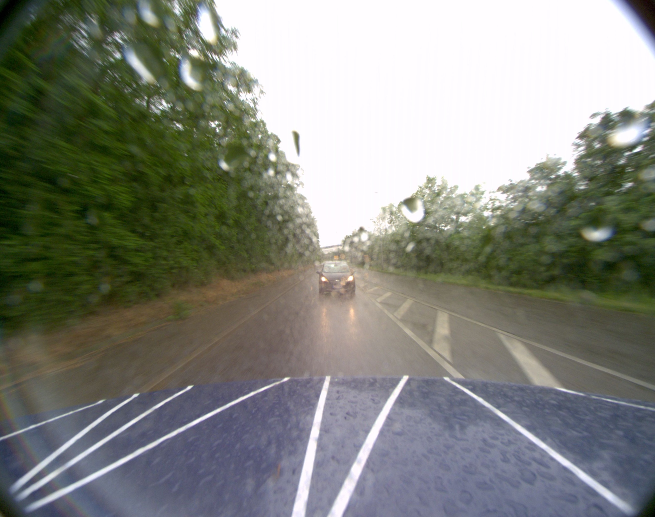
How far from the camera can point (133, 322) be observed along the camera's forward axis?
571 centimetres

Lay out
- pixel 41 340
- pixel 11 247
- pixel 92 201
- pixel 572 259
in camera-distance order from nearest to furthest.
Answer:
pixel 11 247 < pixel 41 340 < pixel 92 201 < pixel 572 259

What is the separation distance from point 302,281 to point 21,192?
46.6 feet

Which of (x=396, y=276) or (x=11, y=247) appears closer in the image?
(x=11, y=247)

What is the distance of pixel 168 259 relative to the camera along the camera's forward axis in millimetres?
6886

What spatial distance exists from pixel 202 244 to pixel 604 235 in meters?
15.1

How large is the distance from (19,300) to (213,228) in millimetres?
5627

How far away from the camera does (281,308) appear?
27.0 feet

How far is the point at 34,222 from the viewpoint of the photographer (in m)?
3.82

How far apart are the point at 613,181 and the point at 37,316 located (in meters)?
17.9

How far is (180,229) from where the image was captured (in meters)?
7.57

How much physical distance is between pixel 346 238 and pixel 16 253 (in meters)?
73.9

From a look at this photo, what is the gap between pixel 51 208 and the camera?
415 centimetres

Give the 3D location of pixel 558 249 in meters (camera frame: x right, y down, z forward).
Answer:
(8.90, -0.46, 8.92)

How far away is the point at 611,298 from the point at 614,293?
49 cm

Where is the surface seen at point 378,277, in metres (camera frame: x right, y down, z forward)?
(4.24, 1.43, 19.72)

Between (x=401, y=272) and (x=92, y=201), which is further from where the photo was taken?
(x=401, y=272)

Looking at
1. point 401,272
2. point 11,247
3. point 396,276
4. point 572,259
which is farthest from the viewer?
point 401,272

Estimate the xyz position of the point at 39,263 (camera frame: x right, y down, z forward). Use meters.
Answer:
(-4.84, 0.04, 3.85)

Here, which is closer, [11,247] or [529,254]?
[11,247]

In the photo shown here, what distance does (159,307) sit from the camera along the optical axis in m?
6.90

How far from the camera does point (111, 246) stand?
5.17 metres

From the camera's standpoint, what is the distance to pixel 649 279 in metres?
7.06
